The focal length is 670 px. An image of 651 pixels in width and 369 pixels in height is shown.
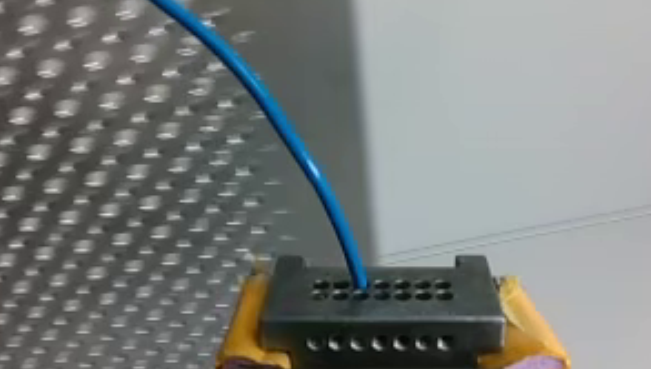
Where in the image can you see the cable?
(263, 96)

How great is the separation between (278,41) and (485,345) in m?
0.21

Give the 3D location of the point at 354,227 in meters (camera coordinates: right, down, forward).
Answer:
(0.016, 0.024, 0.374)

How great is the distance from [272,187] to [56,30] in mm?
123

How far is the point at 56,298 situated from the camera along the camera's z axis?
0.38 m

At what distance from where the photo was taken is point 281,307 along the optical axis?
12.4 centimetres

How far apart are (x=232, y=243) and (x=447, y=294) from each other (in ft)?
0.84

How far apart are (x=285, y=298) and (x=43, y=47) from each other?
0.710 feet

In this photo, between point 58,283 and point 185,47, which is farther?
point 58,283

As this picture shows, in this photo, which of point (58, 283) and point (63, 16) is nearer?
point (63, 16)

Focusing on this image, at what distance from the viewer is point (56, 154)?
326 mm

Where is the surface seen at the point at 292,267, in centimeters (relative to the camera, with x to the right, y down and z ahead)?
(-0.7, 1.7, 13.7)

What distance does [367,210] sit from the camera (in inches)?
14.43

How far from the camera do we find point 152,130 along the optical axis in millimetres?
323

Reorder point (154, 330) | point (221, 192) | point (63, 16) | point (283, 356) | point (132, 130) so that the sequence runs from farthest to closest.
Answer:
point (154, 330) → point (221, 192) → point (132, 130) → point (63, 16) → point (283, 356)

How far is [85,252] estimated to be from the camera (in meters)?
0.36

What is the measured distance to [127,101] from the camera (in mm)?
313

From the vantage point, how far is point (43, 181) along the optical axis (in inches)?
13.17
